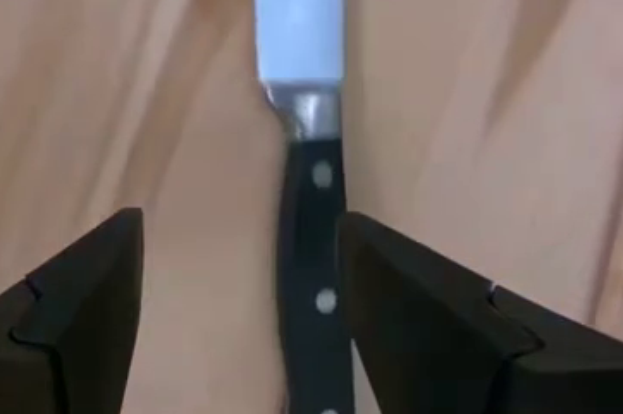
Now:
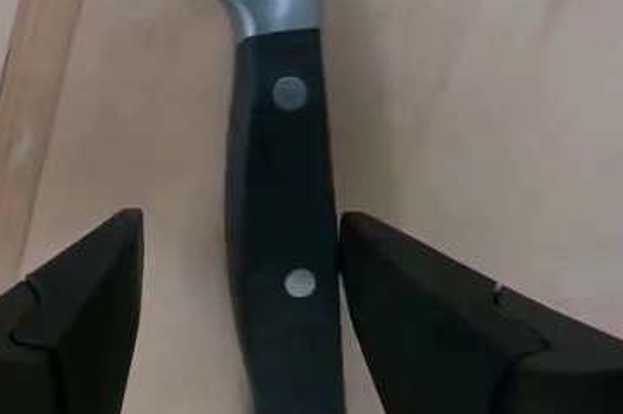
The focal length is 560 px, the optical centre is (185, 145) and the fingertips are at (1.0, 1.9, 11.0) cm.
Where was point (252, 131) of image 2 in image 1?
[297, 203]
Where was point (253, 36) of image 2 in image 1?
[299, 142]
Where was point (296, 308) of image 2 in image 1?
[321, 322]
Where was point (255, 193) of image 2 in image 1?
[303, 242]
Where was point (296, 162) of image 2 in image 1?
[328, 223]
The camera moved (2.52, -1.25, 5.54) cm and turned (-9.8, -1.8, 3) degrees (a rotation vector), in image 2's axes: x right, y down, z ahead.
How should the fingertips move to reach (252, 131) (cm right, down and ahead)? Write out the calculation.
In image 1: (297, 203)
Lens distortion: small
With the camera's turn undone = (297, 203) rotated by (9.8, 1.8, -3) degrees = (316, 101)
Parallax in x = 316 − 252 = 64 px
Pixels from centre = 316 − 185 = 131 px
Depth = (focal length × move right − pixels from centre × move ahead) ÷ parallax = (560 × 2.52 − 131 × 5.54) ÷ 64 = (1411.2 − 725.74) ÷ 64 = 685.46 ÷ 64 = 10.7 cm
Right of the camera = (x − centre x) × depth ÷ focal length = (252 − 185) × 10.7 ÷ 560 = 1.3 cm
Down from the camera = (y − centre y) × depth ÷ focal length = (131 − 145) × 10.7 ÷ 560 = -0.3 cm
Offset = (right, down, depth) − fingertips = (1.3, -0.3, 10.7) − (1.0, 1.9, 11.0) = (0.3, -2.2, -0.3) cm
Between the fingers? no
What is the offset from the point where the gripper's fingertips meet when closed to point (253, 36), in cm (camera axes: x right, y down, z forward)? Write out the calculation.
In image 1: (299, 142)
Lens distortion: small
With the camera's turn undone = (299, 142) rotated by (9.8, 1.8, -3) degrees = (317, 38)
Parallax in x = 317 − 253 = 64 px
Pixels from centre = 317 − 185 = 132 px
Depth = (focal length × move right − pixels from centre × move ahead) ÷ parallax = (560 × 2.52 − 132 × 5.54) ÷ 64 = (1411.2 − 731.28) ÷ 64 = 679.92 ÷ 64 = 10.6 cm
Right of the camera = (x − centre x) × depth ÷ focal length = (253 − 185) × 10.6 ÷ 560 = 1.3 cm
Down from the camera = (y − centre y) × depth ÷ focal length = (36 − 145) × 10.6 ÷ 560 = -2.1 cm
Offset = (right, down, depth) − fingertips = (1.3, -2.1, 10.6) − (1.0, 1.9, 11.0) = (0.3, -4.0, -0.4) cm
Between the fingers? no
